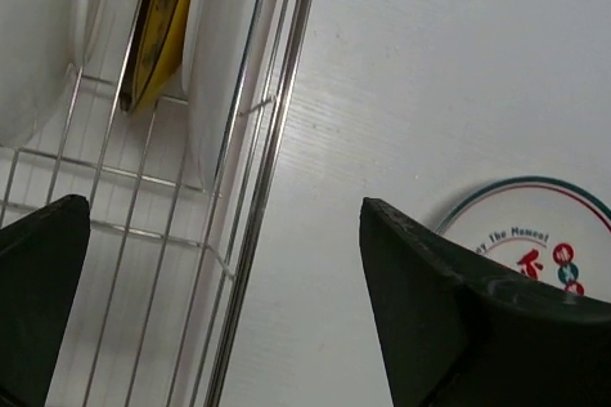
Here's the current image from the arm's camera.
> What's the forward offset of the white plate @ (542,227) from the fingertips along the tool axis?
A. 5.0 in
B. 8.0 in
A. 5.0 in
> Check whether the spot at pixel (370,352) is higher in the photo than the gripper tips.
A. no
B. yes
A. no
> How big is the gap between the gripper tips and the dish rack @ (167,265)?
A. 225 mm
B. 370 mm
A. 225 mm
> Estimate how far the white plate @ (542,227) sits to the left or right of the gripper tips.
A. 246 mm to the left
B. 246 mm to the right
B. 246 mm to the right
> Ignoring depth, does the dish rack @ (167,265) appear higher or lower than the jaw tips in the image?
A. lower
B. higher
A. lower
